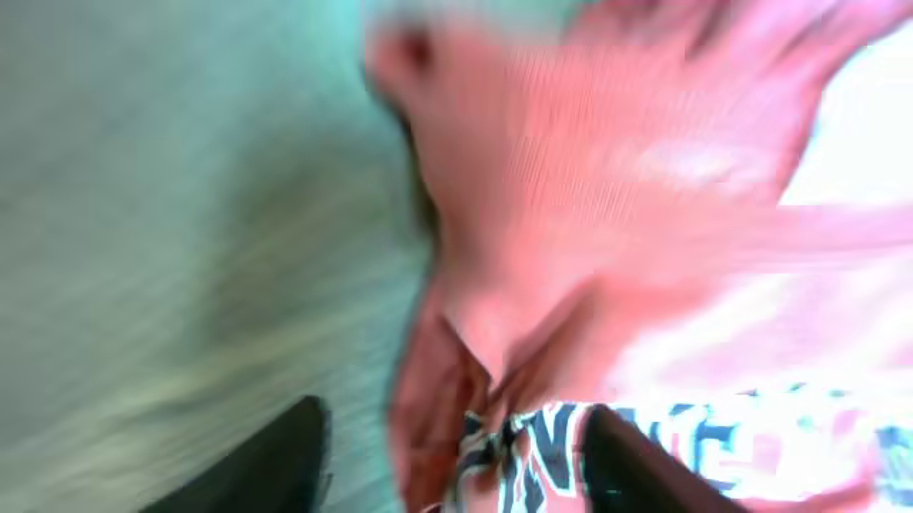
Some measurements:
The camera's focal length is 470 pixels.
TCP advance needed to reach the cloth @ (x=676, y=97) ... 7.2cm
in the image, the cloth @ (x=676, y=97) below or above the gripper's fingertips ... Above
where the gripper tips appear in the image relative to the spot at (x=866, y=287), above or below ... Below
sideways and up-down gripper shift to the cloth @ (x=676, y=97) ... Right 6.5cm, then up 5.5cm
